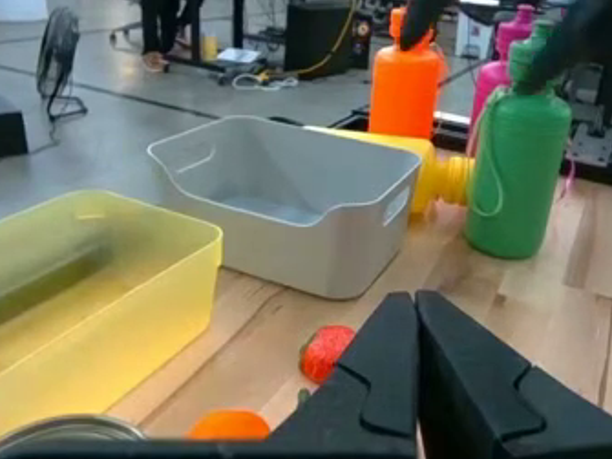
the depth at point <159, 132>? Report lengths in metres. Answer: 3.512 m.
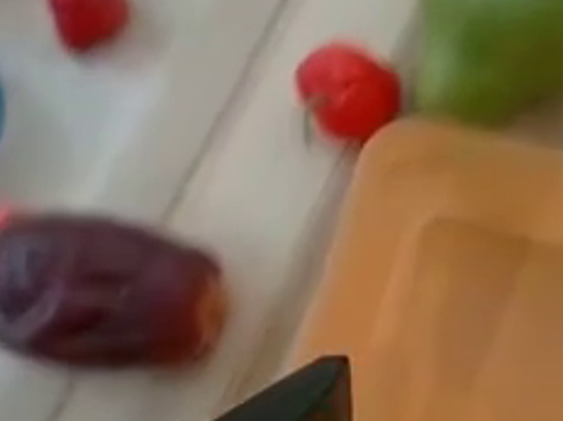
the depth at point <371, 171>? Report lengths in metres. Answer: 0.272 m.
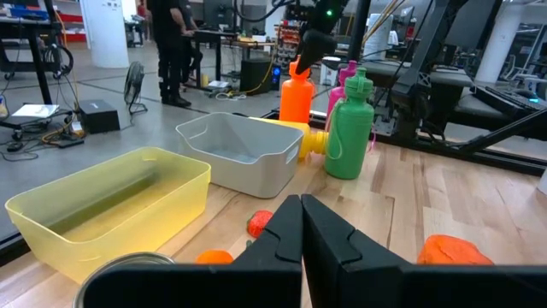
the depth at point <14, 56>? Report lengths in metres. Answer: 3.785 m.
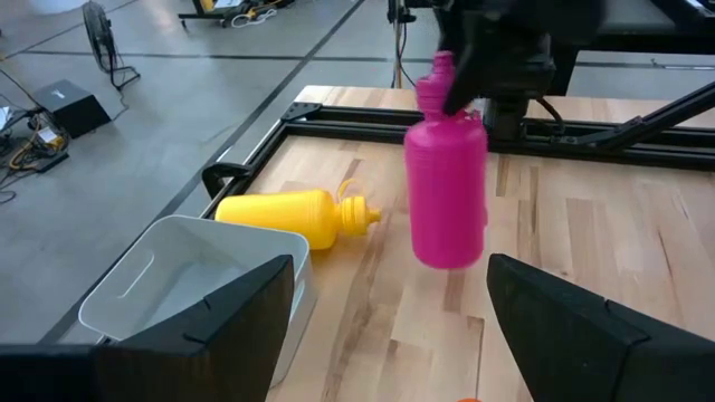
the depth at point <329, 247>? Report lengths in metres. Answer: 0.434 m.
